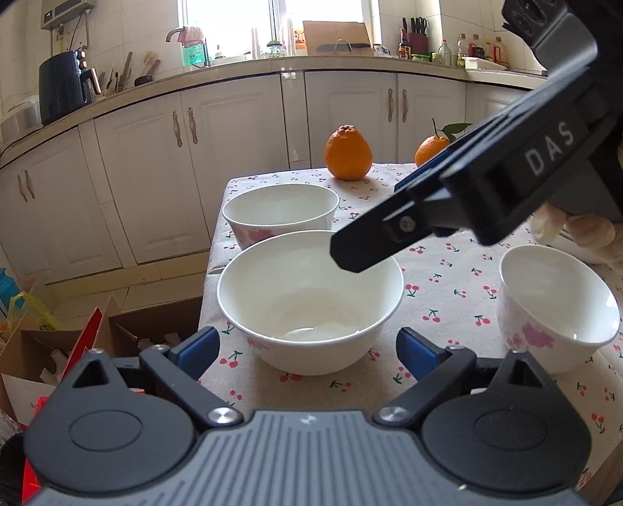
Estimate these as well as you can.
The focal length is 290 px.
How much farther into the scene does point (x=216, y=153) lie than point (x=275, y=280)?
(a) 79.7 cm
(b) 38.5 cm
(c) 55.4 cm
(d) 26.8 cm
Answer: a
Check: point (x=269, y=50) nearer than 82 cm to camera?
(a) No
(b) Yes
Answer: a
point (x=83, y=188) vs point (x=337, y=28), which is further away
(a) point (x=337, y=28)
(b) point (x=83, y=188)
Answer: a
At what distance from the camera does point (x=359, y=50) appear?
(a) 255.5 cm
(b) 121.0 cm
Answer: b
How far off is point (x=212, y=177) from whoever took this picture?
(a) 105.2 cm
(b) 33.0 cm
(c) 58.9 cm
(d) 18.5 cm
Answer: a
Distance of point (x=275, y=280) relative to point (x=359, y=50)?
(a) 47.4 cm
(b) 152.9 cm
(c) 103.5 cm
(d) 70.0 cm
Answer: b
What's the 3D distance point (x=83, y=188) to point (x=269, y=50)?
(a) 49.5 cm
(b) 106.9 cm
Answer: b
